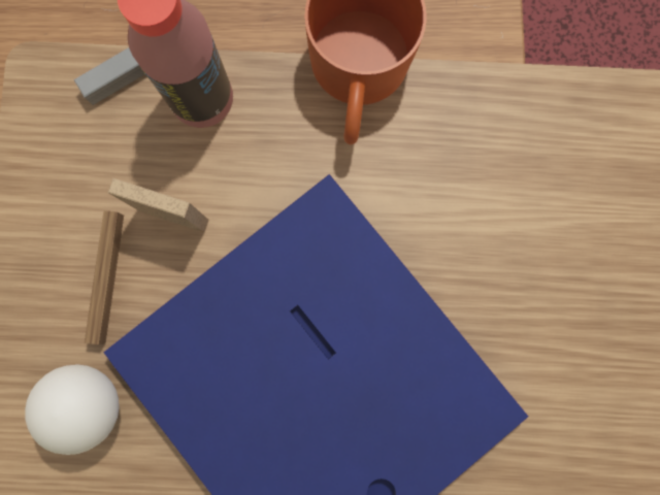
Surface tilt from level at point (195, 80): 90°
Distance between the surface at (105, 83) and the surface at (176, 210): 130 millimetres
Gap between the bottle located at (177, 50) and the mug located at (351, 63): 58 millimetres
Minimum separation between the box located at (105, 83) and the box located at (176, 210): 80 millimetres
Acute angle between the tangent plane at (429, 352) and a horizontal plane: 0°
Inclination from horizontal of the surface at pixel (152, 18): 1°
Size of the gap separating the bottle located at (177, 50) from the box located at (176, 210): 61 millimetres
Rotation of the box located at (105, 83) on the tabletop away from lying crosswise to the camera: 32°
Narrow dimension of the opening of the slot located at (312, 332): 7 millimetres
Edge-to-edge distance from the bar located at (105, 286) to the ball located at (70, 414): 16 millimetres
